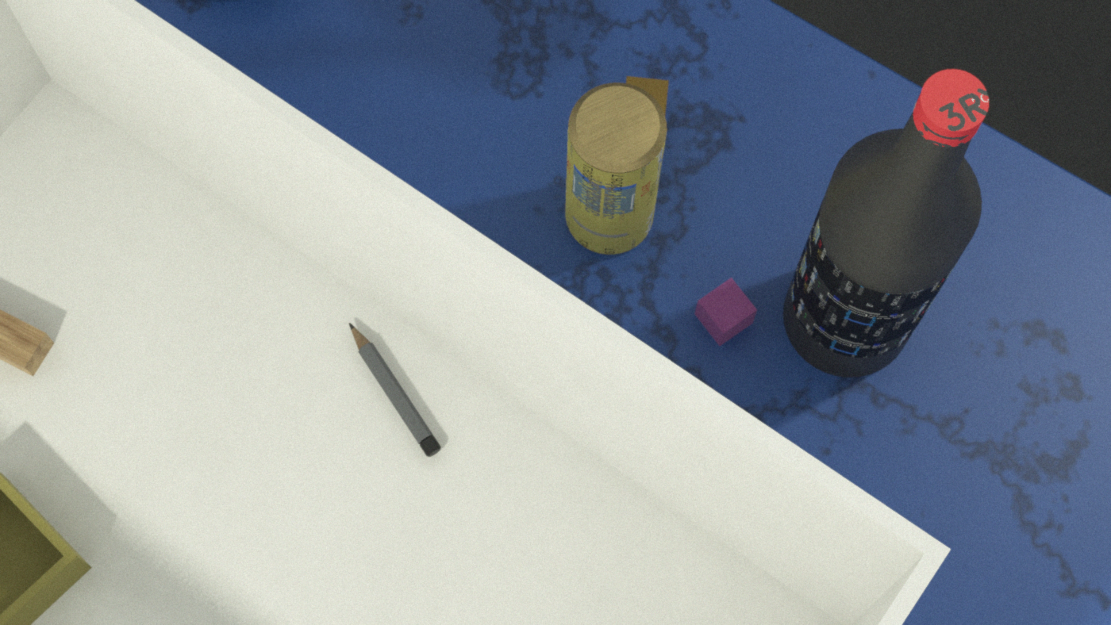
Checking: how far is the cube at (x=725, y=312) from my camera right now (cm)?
106.7
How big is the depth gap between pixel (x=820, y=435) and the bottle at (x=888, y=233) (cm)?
18.0
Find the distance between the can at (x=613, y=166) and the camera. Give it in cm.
97.9
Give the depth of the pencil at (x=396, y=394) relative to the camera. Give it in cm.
106.3
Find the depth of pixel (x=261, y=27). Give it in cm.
115.1
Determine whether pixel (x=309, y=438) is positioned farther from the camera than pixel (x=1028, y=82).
No.
